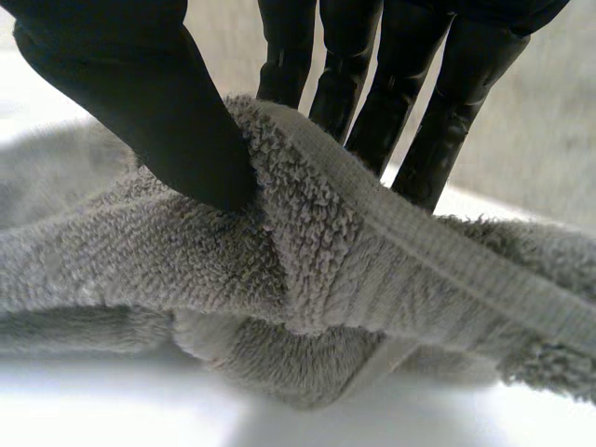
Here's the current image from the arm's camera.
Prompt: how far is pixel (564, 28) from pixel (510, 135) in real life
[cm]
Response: 13.2 centimeters

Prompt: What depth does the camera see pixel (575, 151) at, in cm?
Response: 47.2 centimeters

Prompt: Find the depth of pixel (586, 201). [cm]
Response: 48.8 centimeters

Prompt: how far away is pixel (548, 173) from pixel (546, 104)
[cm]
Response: 9.2 centimeters

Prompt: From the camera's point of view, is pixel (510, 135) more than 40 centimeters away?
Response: yes

